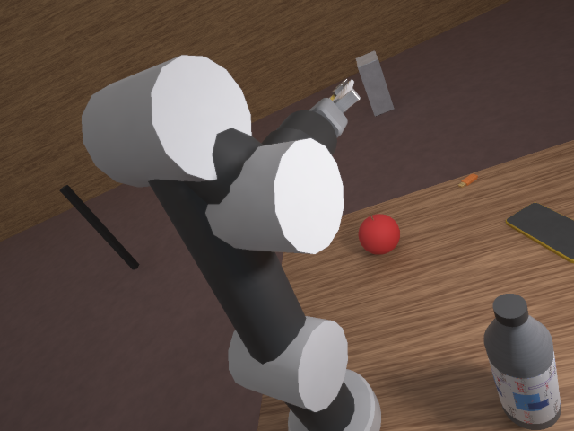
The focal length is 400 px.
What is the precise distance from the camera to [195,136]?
307mm

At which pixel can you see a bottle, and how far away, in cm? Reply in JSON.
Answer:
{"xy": [523, 365], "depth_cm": 36.5}

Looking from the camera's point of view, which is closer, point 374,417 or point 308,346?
point 308,346

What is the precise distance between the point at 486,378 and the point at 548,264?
0.216 m

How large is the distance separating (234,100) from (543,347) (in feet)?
1.207

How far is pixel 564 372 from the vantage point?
1.504ft

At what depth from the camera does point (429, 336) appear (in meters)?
0.583

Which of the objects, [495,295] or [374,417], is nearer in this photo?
[374,417]

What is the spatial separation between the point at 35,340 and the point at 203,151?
2678mm

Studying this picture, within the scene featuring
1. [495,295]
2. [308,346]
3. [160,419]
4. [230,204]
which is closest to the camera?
[230,204]

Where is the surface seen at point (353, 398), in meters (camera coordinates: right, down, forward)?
(0.089, 0.244, 0.523)

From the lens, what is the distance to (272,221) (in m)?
0.300

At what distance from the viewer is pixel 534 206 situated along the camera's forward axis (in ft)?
2.210

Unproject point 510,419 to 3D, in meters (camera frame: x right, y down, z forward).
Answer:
(0.264, 0.241, 0.447)

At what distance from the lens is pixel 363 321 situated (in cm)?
66.1

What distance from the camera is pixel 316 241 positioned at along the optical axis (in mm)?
331

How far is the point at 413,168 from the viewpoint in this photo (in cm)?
209.9

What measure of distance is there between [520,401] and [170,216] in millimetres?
405

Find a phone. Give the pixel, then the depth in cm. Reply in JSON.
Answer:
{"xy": [557, 233], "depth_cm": 60.8}
